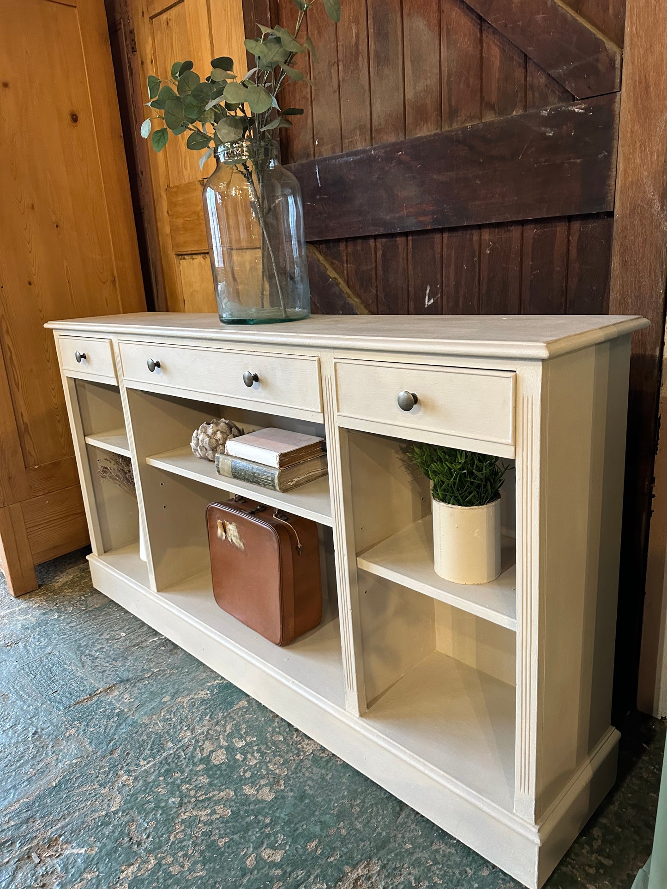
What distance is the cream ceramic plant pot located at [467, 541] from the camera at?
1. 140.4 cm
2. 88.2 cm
1. 140.4 cm
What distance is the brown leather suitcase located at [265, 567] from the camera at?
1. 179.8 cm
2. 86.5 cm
1. 179.8 cm
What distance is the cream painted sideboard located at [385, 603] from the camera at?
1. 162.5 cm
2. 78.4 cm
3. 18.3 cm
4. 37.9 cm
1. 162.5 cm
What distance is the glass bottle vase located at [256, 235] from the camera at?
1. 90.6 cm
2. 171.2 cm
2. 171.2 cm
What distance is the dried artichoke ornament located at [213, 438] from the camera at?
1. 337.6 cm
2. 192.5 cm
2. 192.5 cm
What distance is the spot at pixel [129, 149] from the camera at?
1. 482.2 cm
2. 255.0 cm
2. 255.0 cm
